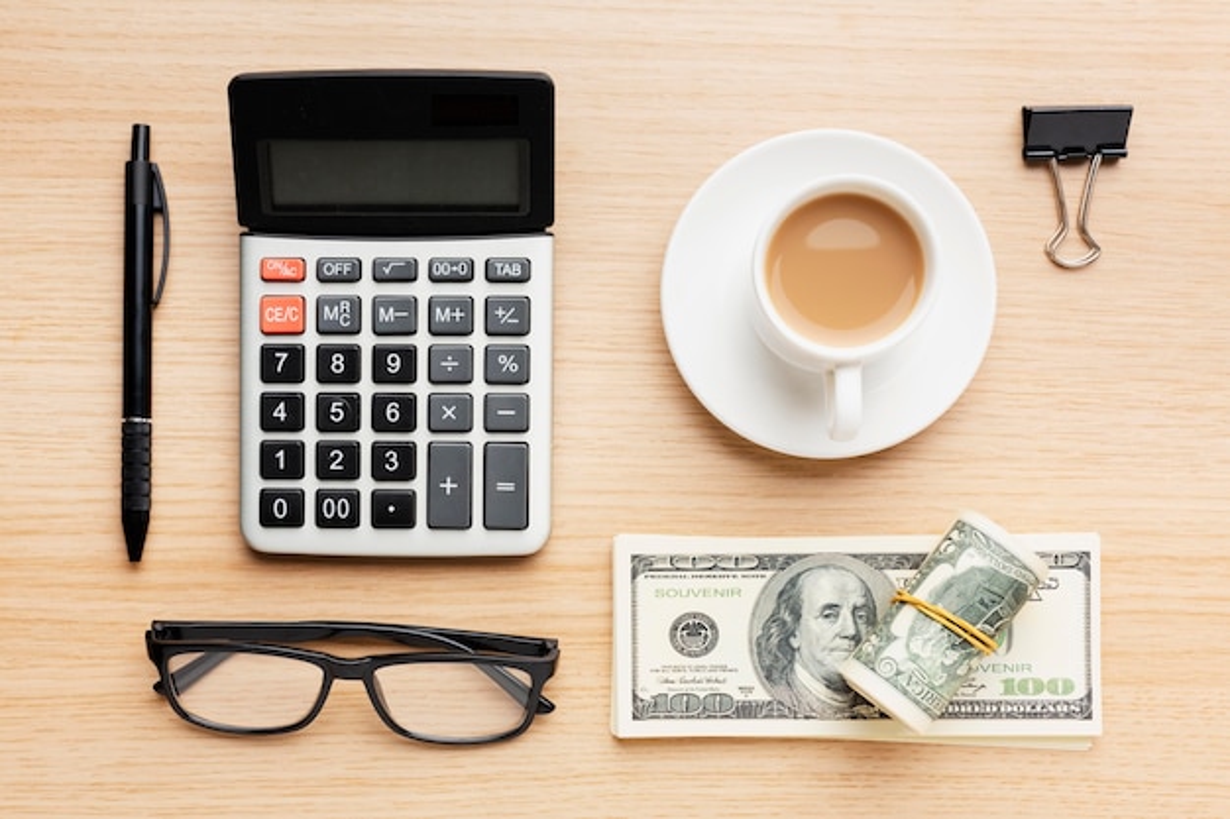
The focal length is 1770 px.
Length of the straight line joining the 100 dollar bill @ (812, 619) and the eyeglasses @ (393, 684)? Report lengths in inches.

Around 5.5in, point to point.

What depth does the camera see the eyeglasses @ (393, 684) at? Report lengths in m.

Depth: 0.581m.

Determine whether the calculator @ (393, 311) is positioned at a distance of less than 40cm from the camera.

no

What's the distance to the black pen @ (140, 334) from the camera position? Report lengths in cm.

57.7cm from the camera.

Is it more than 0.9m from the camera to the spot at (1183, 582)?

no

